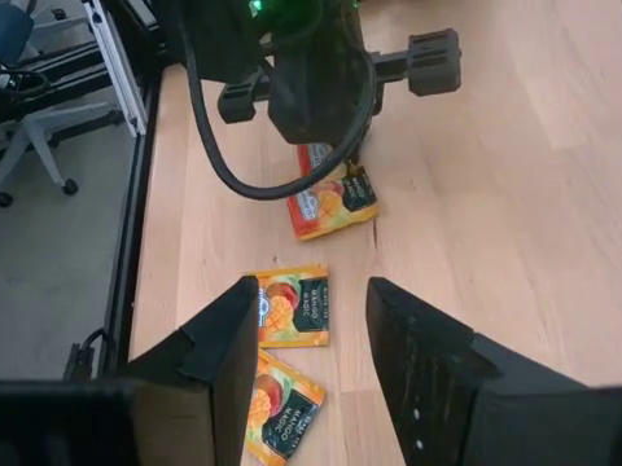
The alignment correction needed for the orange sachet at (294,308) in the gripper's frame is 2 mm to the right and 122 mm down.
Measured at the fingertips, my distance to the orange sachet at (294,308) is 234 mm.
